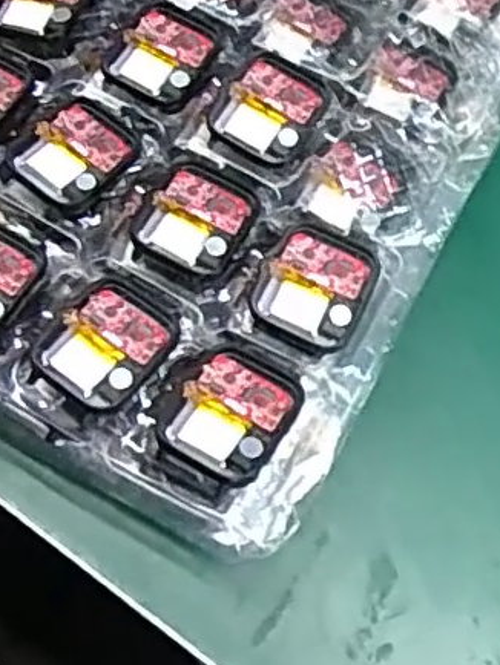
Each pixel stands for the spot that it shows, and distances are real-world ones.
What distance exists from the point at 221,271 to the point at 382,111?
9.9cm

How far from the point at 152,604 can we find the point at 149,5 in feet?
0.75

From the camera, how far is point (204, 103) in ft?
1.13

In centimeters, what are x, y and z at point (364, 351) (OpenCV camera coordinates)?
(3.9, 0.5, 32.5)

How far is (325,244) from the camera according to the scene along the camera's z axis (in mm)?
332

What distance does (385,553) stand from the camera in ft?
1.16

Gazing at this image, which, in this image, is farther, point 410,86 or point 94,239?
point 410,86

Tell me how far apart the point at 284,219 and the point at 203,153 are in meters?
0.04

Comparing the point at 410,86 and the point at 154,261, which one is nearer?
the point at 154,261

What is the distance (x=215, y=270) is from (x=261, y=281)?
1.7 cm

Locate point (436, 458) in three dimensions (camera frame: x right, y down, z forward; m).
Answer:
(0.071, 0.046, 0.366)

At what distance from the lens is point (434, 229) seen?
342 millimetres

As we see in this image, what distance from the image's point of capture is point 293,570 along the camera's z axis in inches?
13.76

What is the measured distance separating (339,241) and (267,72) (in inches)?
2.90

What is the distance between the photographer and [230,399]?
0.31 meters

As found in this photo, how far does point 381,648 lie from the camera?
344mm

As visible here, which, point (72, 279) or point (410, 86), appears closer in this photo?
point (72, 279)

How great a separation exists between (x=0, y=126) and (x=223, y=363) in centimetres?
12.2

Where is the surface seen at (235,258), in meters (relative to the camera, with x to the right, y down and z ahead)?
(-0.005, -0.027, 0.326)

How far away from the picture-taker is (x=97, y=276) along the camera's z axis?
12.57 inches

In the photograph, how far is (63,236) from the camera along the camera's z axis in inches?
12.81
